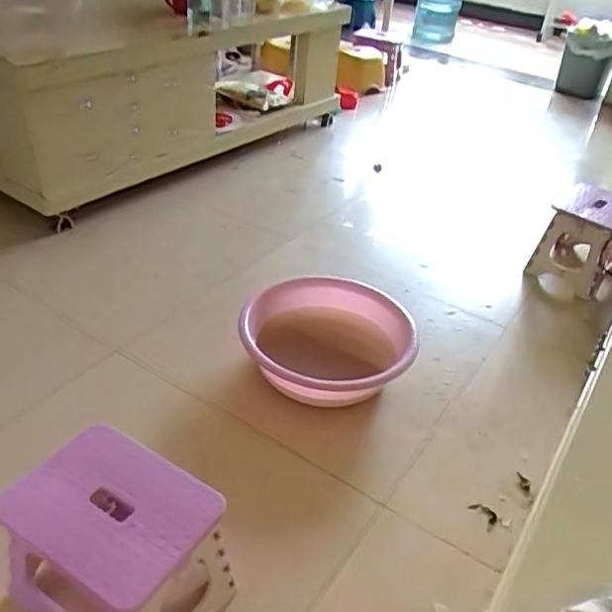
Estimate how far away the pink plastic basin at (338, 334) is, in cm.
121.9
